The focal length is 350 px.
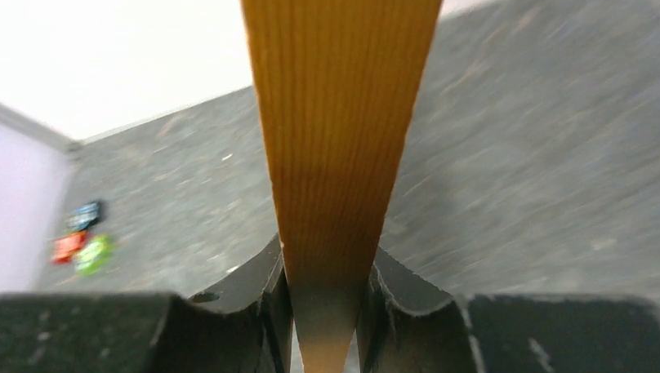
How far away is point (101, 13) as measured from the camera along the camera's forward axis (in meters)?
0.574

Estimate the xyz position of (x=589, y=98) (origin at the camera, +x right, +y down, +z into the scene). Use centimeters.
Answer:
(30.1, -10.2, 40.8)

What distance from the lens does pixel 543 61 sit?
449 mm

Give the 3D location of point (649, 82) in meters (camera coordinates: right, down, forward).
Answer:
(0.354, -0.115, 0.389)

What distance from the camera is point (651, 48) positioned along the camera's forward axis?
40.3 centimetres

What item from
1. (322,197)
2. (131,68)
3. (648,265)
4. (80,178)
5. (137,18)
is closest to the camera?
(322,197)

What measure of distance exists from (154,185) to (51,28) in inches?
12.28

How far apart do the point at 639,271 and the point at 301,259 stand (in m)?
0.388

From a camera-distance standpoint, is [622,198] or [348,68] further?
[622,198]

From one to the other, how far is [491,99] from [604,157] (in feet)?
0.469

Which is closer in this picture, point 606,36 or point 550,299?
point 550,299

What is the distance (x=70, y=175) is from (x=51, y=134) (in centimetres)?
13.2

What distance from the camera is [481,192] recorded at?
0.415 metres

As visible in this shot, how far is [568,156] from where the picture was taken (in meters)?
0.393

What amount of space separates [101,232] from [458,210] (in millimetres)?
653

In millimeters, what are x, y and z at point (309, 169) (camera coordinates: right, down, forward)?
(-4, -3, 63)

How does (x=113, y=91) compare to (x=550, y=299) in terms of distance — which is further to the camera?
(x=113, y=91)

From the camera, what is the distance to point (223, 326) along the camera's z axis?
4.5 centimetres

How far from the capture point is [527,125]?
1.396ft

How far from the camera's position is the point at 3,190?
2.482 feet

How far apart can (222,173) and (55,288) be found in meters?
0.412

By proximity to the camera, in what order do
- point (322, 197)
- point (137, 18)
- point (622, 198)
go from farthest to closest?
point (137, 18) → point (622, 198) → point (322, 197)

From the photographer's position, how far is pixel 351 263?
8.7 centimetres
